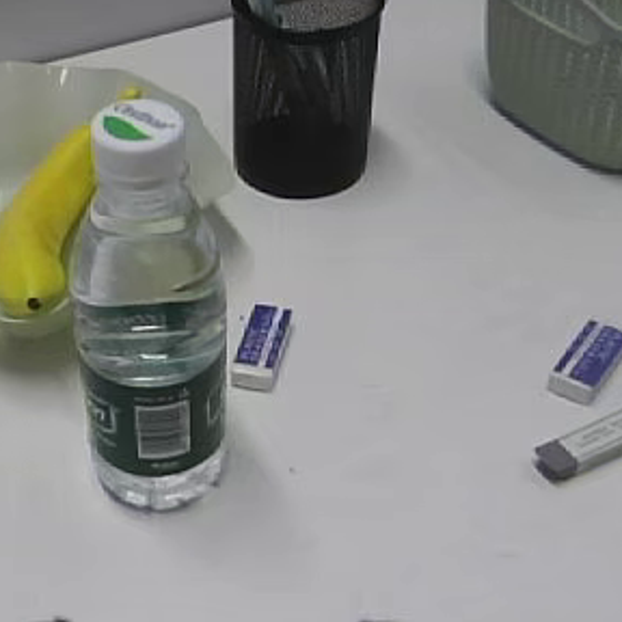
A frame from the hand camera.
Question: Scanning this image right to left, as in Arabic, would you reach the blue-and-white eraser at (597, 350) before or after the centre?
Answer: before

Question: For the quickest grab of the bottle at (145, 260), should the gripper parked at the right or left edge of the picture be used?
Answer: left

Question: If the blue-and-white eraser at (597, 350) and the bottle at (145, 260) swapped places, which way would the blue-and-white eraser at (597, 350) have to move across the image, left or right?
Answer: left

